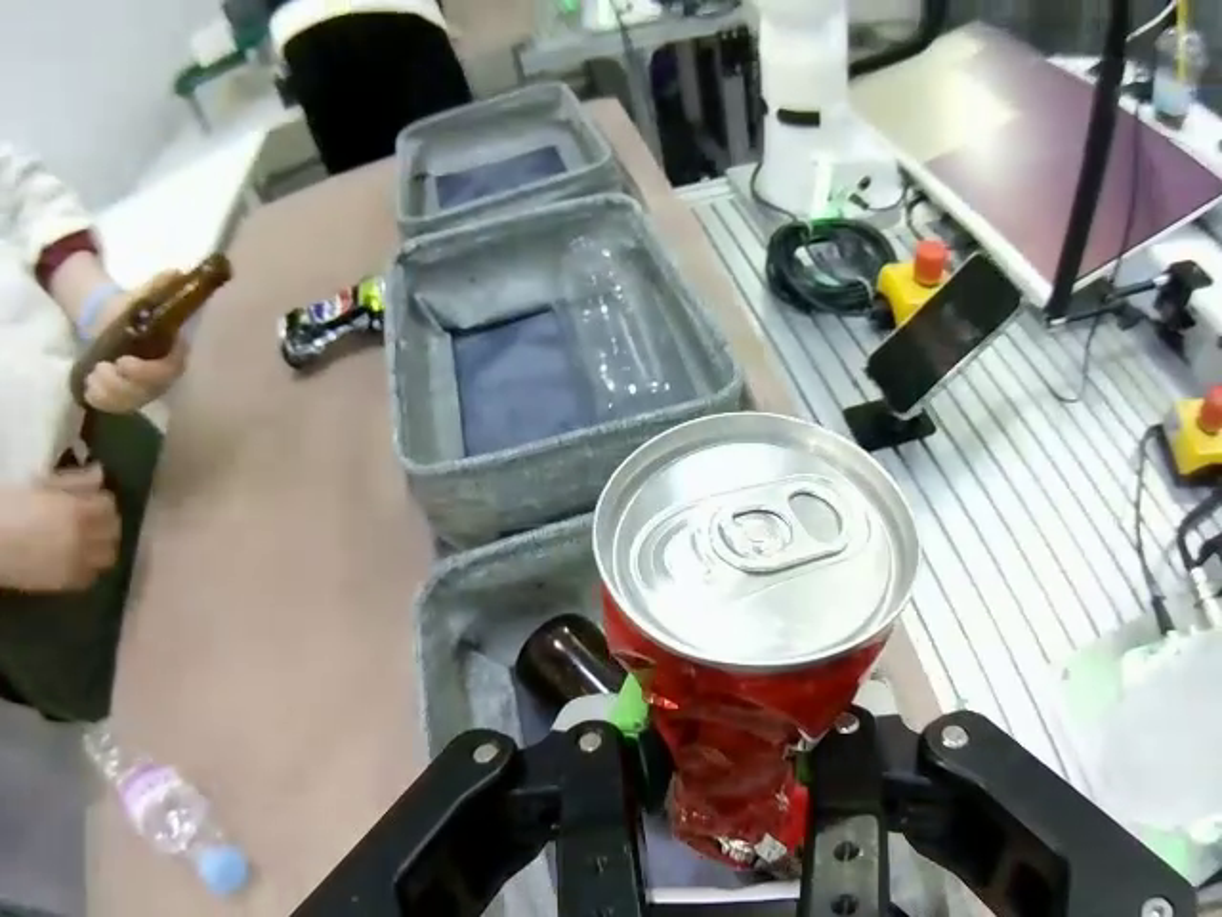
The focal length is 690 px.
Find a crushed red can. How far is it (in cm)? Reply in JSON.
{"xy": [757, 549], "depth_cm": 10.3}
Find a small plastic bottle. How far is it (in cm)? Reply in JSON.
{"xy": [167, 810], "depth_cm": 33.4}
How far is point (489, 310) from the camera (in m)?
0.610
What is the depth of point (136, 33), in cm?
158.7
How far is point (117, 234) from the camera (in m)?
1.090
